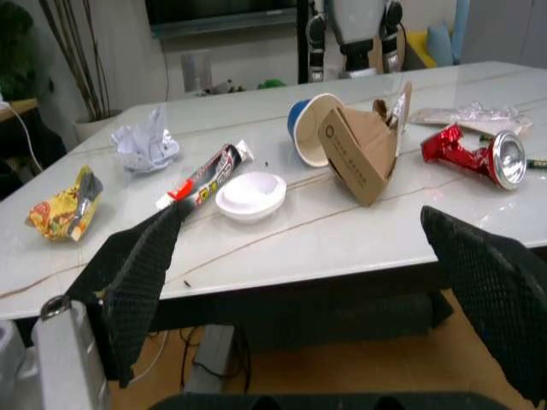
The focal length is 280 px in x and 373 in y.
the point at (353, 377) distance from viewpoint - 106.0 cm.
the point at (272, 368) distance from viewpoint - 111.1 cm.
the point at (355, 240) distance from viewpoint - 30.4 cm.
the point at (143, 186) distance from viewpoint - 45.5 cm.
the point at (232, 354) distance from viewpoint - 117.2 cm.
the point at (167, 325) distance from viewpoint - 28.4 cm.
